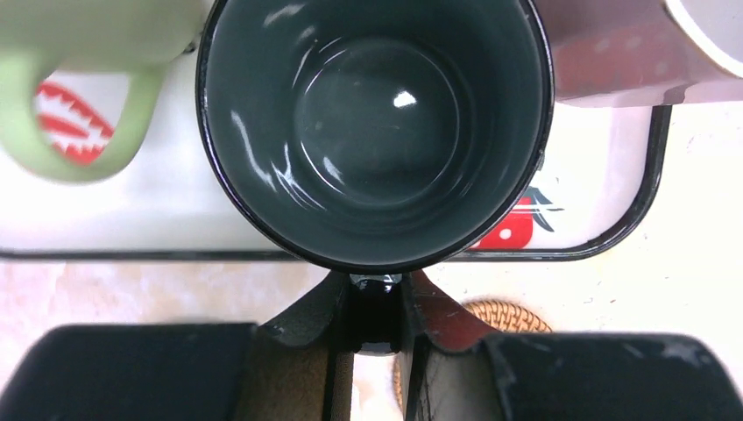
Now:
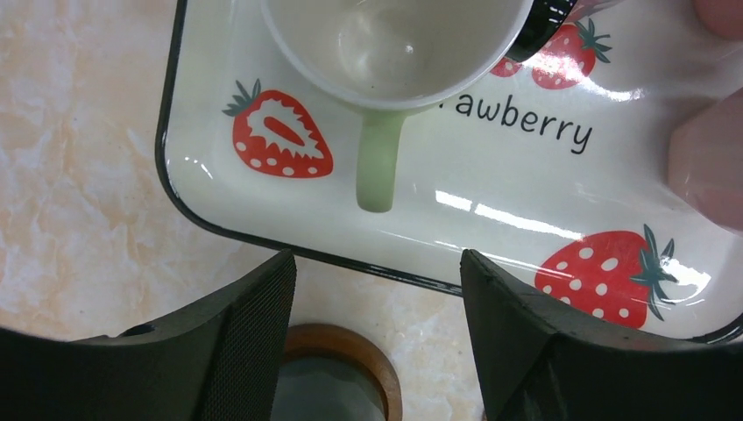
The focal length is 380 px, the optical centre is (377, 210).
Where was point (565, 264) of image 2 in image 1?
hidden
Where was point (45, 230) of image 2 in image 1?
out of view
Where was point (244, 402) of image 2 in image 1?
on the gripper
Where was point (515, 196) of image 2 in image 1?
hidden
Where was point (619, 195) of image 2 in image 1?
hidden
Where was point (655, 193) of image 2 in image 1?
hidden
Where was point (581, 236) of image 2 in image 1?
hidden
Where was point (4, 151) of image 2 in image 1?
out of view
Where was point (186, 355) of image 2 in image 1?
on the gripper
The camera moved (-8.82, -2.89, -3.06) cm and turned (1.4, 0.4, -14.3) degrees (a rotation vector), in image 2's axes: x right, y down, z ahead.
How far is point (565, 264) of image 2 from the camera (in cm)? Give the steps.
In image 1: hidden, so can't triangulate
Estimated depth ≈ 22.5 cm
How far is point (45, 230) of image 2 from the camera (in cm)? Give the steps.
In image 1: out of view, so can't triangulate
Estimated depth ≈ 22.8 cm
